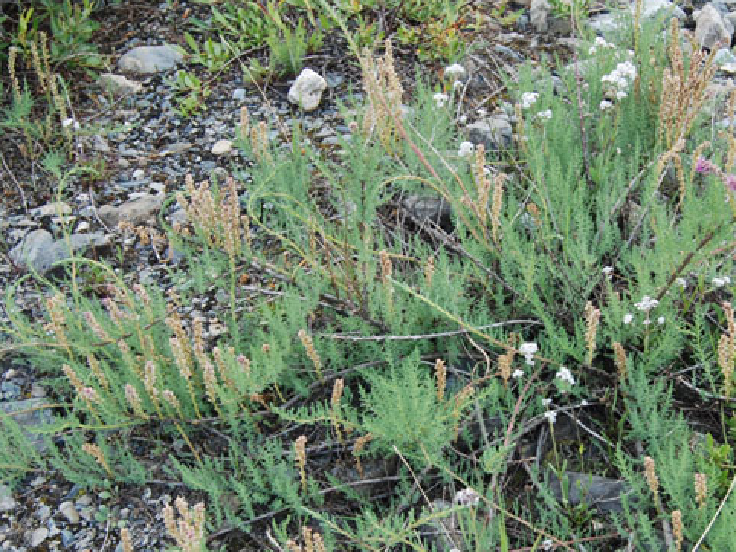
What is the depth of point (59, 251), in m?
4.012
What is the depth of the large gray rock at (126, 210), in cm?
416.0
